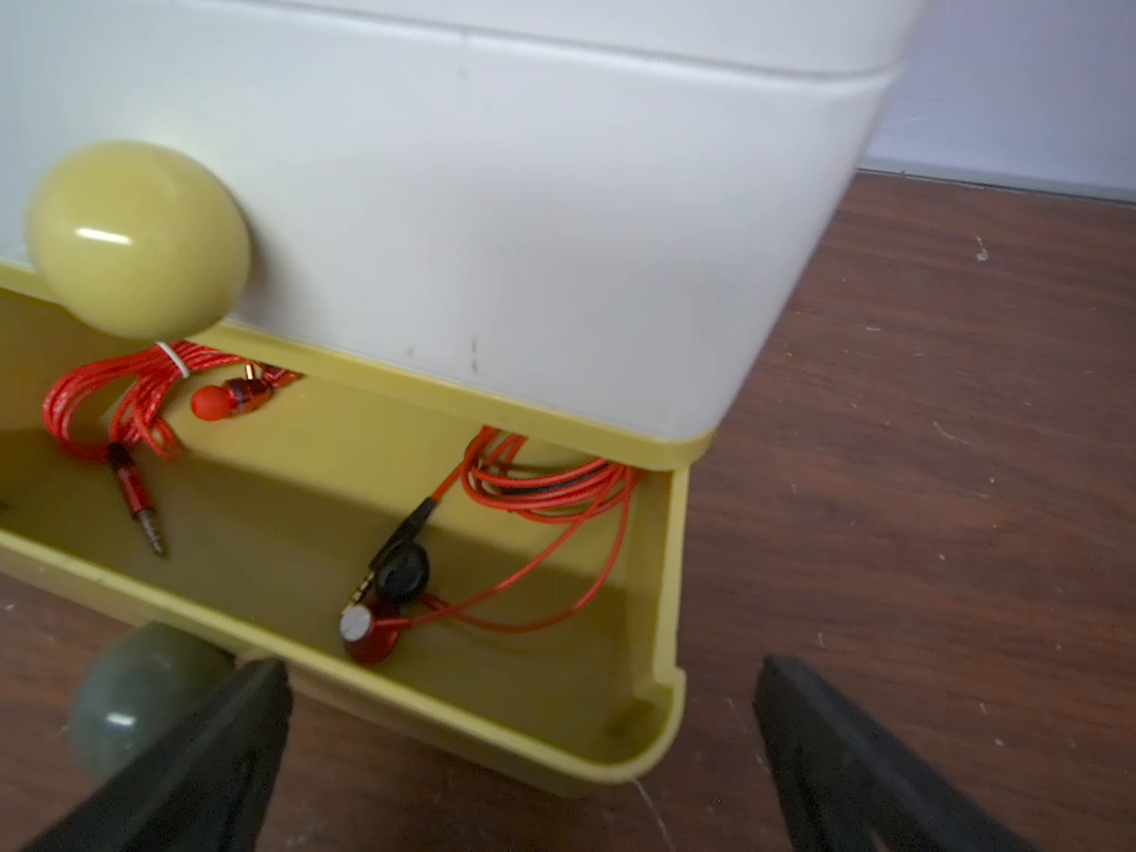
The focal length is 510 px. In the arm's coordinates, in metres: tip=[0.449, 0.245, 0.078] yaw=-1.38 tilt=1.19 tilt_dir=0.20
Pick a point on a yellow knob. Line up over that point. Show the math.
Yellow knob: pixel (134, 221)
Going straight down, the gripper lands at: (511, 749)
Error right in the image: about -0.057 m
Error up in the image: about 0.045 m
Image right, in the arm's axes = (cos(yaw), sin(yaw)) = (cos(-1.38), sin(-1.38)) = (0.190, -0.982)
Image up, in the arm's axes = (-sin(yaw), cos(yaw)) = (0.982, 0.190)
Move = error right * image right + error up * image up = -0.057 * (0.190, -0.982) + 0.045 * (0.982, 0.190) = (0.033, 0.065) m
Target = tip + move = (0.449, 0.245) + (0.033, 0.065) = (0.482, 0.310) m
Length of the move = sqrt(0.033^2 + 0.065^2) = 0.073 m
Lined up before the move (within 0.02 m)? 0.073 >= 0.02, so no
